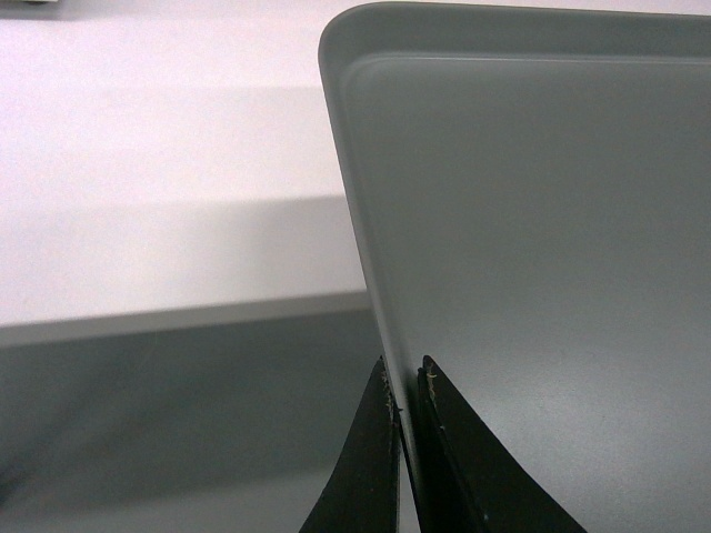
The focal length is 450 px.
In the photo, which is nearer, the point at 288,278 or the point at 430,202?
the point at 430,202

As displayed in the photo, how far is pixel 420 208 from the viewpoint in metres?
0.131

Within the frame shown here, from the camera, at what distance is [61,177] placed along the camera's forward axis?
24.9cm

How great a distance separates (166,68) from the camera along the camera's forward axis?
327 millimetres

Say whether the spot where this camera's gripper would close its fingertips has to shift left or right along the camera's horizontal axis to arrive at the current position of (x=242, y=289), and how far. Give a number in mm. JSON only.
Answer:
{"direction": "left", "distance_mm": 68}

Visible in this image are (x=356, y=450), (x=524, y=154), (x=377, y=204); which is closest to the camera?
(x=356, y=450)

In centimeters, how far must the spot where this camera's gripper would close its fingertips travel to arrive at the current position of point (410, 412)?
1.3

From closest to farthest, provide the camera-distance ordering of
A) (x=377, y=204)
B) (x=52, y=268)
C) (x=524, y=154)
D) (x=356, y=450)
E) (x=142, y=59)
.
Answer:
(x=356, y=450) < (x=377, y=204) < (x=524, y=154) < (x=52, y=268) < (x=142, y=59)

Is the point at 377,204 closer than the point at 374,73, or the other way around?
the point at 377,204

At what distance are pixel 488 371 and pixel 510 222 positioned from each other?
0.162 feet

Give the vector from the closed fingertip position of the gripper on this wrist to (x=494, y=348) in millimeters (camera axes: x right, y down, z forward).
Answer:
(24, -5, 10)

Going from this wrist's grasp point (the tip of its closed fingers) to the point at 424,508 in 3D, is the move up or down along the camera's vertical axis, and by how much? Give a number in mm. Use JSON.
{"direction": "down", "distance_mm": 19}

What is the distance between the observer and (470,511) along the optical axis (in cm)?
6.4

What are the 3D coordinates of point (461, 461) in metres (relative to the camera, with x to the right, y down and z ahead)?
(0.015, 0.029, 0.069)

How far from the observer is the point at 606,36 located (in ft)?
0.613

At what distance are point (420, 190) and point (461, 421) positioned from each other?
7.8 cm

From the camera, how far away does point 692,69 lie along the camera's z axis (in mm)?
198

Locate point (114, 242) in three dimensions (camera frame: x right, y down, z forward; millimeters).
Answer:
(-125, -17, 228)

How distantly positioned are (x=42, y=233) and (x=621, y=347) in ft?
0.842

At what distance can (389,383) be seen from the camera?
0.277ft

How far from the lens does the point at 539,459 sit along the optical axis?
0.097m

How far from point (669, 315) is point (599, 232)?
0.030 m

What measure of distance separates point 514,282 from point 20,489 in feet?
3.394

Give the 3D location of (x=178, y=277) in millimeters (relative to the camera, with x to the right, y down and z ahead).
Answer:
(-91, 1, 222)

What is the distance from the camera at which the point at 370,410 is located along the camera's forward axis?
0.078m

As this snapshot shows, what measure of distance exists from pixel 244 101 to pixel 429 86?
0.193 metres

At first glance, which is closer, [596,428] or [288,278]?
[596,428]
